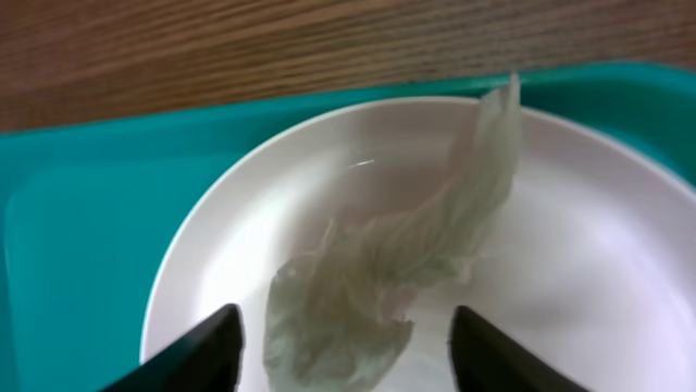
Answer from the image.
The hand-frame displacement from the fingertips to the tissue at pixel (380, 271) is 0.4 inches right, 0.1 inches up and 0.7 inches forward.
